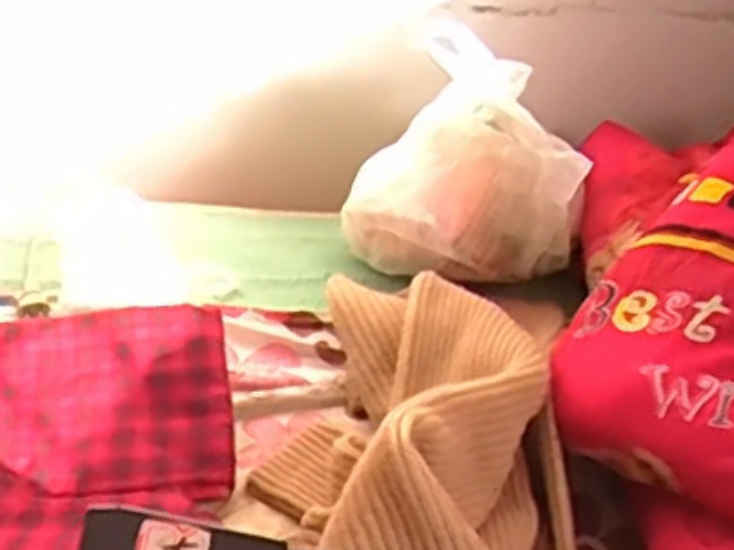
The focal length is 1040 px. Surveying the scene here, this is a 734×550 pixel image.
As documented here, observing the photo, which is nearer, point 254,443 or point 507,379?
point 507,379

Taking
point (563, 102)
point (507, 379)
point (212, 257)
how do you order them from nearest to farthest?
1. point (507, 379)
2. point (212, 257)
3. point (563, 102)

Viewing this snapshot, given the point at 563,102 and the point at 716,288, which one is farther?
the point at 563,102

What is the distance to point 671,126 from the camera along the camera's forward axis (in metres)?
1.500

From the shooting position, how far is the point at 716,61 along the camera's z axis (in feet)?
4.291

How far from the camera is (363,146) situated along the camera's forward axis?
52.34 inches

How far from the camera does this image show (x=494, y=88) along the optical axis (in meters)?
0.962

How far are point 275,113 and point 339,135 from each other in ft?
0.290

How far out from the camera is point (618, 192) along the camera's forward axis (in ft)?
3.498

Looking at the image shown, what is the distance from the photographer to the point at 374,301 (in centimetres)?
92.7

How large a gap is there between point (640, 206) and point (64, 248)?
1.855 feet

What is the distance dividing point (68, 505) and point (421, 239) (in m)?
0.406

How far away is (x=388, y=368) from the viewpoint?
0.895 meters

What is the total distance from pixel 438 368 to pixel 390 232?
181 millimetres

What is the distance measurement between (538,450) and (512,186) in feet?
0.896

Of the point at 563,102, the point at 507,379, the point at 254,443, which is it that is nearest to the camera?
the point at 507,379

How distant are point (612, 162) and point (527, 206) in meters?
0.174

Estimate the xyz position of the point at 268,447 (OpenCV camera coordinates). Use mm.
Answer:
(-81, 143, 862)

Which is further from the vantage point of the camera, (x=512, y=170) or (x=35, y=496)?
(x=512, y=170)

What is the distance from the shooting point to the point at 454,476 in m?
0.717

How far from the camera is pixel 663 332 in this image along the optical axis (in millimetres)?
796

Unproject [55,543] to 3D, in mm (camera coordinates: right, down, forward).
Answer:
(-221, 190, 739)

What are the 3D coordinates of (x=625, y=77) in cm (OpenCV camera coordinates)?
(34.1, -26.0, 135.8)
